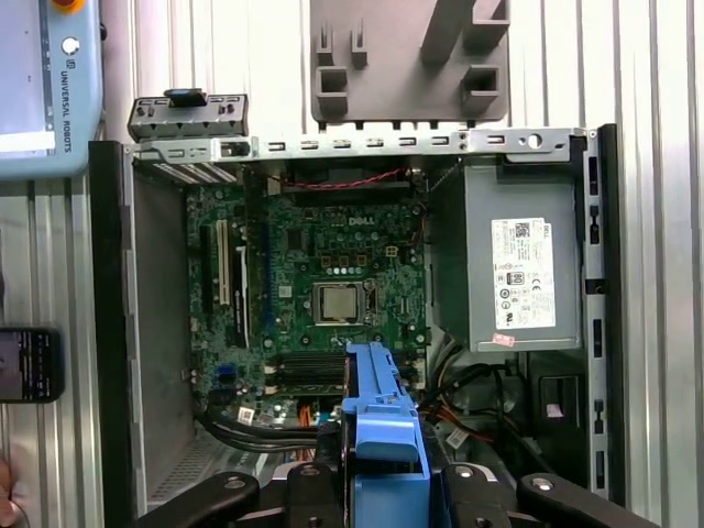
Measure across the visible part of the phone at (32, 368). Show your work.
True size ≈ 7.8 cm
Edges: (32, 328), (32, 402)
Size in pixels = 402 − 328 = 74 px
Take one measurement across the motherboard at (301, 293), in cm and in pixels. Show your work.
True size ≈ 24.1 cm
Edges: (190, 297), (424, 289)
Size in pixels = √((424 − 190)² + (297 − 289)²) = 234 px
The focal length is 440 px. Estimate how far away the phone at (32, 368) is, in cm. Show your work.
Distance = focal length × true size ÷ size in pixels = 440 × 7.8 ÷ 74 = 46.4 cm
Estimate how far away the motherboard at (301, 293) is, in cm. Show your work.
Distance = focal length × true size ÷ size in pixels = 440 × 24.1 ÷ 234 = 45.3 cm
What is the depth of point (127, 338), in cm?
29.7
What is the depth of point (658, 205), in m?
0.466
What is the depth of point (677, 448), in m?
0.469
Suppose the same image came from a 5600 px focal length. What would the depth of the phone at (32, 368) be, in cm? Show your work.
Distance = focal length × true size ÷ size in pixels = 5600 × 7.8 ÷ 74 = 590.3 cm
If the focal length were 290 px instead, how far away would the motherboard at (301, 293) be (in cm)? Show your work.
Distance = focal length × true size ÷ size in pixels = 290 × 24.1 ÷ 234 = 29.9 cm
